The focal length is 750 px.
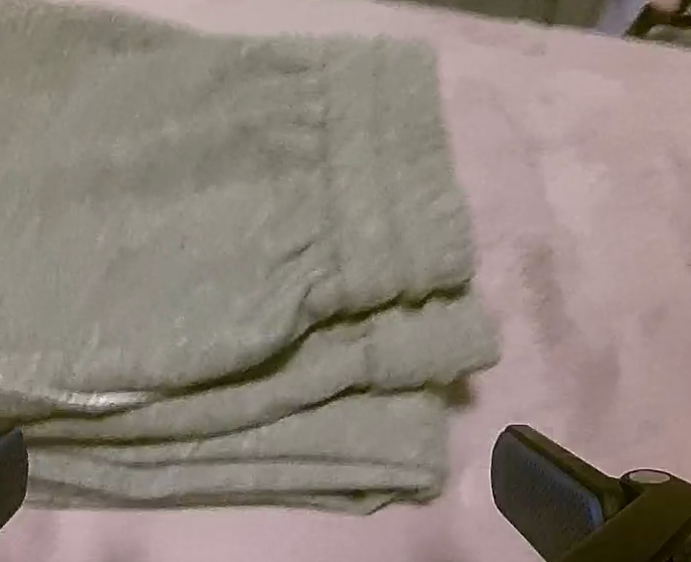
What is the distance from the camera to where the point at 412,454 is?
0.278 meters

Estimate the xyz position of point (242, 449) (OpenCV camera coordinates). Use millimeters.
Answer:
(-36, 61, 264)

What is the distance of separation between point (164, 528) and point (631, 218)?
32.7 cm

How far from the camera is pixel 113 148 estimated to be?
1.033ft

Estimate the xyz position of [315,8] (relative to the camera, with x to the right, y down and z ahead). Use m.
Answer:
(-0.021, -0.217, 0.572)

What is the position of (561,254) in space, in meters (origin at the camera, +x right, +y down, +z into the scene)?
(0.118, -0.014, 0.398)

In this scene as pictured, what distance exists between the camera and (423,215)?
0.283 meters

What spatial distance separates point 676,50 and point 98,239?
0.565 m

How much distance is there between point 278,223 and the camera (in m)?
0.292

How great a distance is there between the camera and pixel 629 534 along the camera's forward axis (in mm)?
80

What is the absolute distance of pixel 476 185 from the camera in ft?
1.384

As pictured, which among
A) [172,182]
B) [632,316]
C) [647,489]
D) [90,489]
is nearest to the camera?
[647,489]

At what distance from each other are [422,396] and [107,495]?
126 mm

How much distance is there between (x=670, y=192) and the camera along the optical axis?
46.5 cm

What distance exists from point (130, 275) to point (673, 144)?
40.8 cm

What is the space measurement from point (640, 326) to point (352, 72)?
0.198 m

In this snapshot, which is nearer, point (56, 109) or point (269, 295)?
point (269, 295)

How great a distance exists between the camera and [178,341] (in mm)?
254

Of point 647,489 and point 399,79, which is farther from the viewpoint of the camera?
point 399,79

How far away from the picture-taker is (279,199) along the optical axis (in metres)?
0.300

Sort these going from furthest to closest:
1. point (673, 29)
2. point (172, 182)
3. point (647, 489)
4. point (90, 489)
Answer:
point (673, 29) > point (172, 182) > point (90, 489) > point (647, 489)

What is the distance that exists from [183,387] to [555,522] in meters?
0.166

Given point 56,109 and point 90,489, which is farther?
point 56,109
